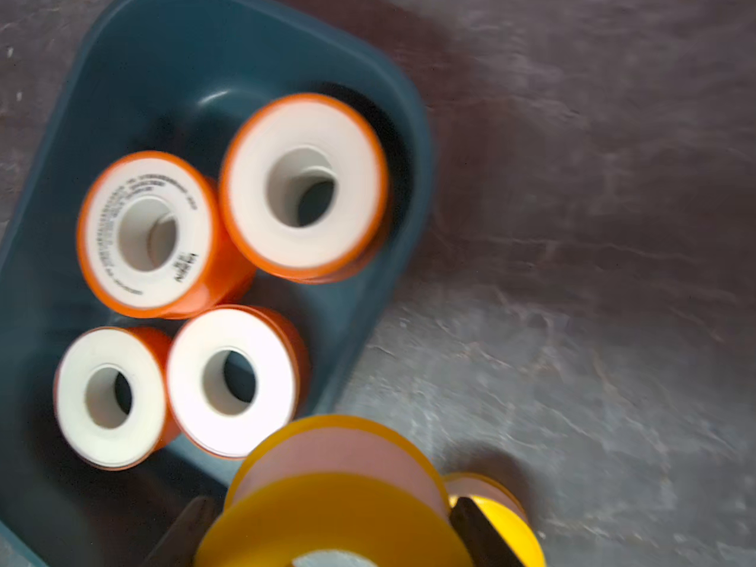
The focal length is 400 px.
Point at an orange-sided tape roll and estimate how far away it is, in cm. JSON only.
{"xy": [165, 264], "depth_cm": 17.7}
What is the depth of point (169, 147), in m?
0.227
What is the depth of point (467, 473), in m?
0.197
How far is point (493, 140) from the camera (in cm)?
19.5
